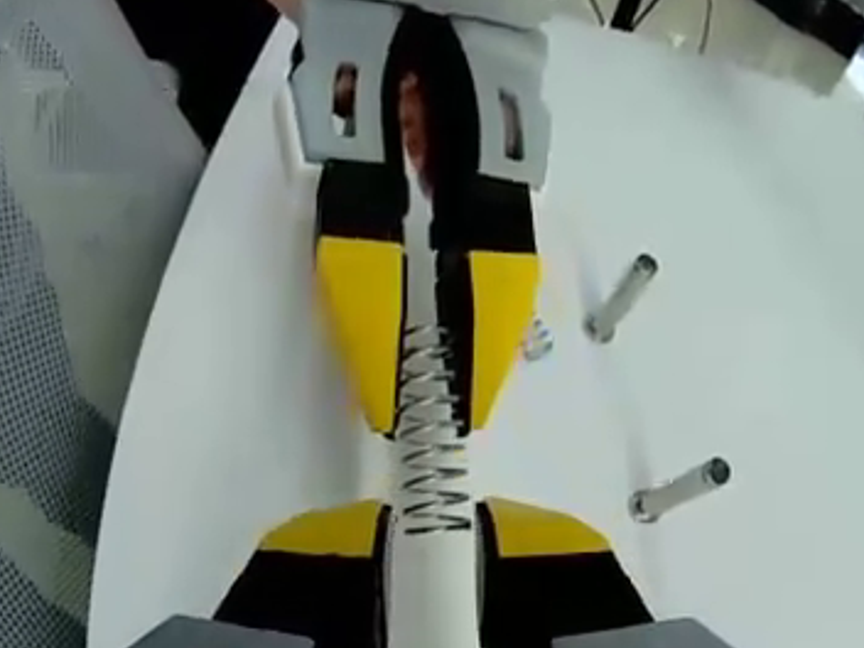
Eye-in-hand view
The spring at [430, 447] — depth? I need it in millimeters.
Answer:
Roughly 127 mm.
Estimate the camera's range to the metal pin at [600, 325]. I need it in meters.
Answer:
Roughly 0.251 m.
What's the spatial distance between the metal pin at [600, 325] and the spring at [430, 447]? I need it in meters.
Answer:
Roughly 0.154 m.
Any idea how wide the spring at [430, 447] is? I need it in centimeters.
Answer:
Roughly 1.5 cm.
